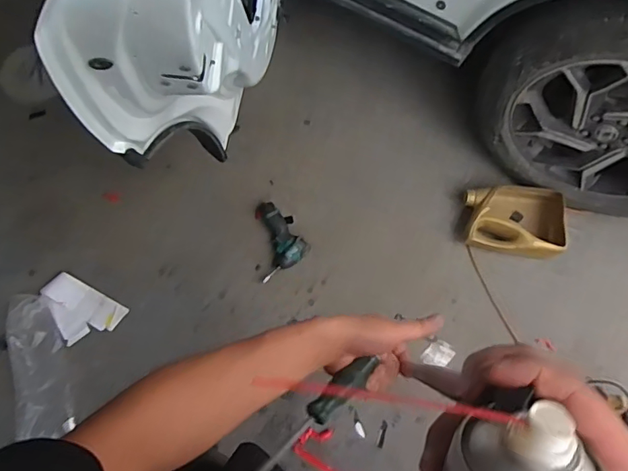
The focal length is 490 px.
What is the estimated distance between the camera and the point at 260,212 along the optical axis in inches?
61.76

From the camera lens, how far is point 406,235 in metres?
1.635

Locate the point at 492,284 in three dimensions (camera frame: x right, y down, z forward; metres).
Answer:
(0.548, 0.151, 1.551)

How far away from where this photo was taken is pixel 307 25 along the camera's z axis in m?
1.722

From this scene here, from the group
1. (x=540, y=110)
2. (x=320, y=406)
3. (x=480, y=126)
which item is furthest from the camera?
(x=480, y=126)

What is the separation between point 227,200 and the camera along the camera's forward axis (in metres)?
1.575

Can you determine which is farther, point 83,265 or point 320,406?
point 83,265

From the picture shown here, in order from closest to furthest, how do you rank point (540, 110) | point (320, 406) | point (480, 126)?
point (320, 406), point (540, 110), point (480, 126)

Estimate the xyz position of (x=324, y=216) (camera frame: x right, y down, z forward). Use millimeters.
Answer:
(31, -64, 1645)

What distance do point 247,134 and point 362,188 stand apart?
16.78 inches

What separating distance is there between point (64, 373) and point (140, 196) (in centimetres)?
57.9

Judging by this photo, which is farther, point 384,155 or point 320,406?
point 384,155

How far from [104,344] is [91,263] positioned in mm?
255

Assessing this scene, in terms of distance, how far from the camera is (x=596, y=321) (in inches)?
63.42

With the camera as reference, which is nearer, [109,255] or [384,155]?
[109,255]

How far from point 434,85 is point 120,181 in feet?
3.667

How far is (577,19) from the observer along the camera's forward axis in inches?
44.71

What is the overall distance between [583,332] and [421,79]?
0.993 meters

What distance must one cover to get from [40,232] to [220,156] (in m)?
0.764

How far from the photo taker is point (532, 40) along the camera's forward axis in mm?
1240

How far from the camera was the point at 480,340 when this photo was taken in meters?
1.504

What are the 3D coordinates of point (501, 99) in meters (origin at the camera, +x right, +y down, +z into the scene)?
(0.528, -0.384, 1.434)

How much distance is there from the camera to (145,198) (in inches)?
61.13
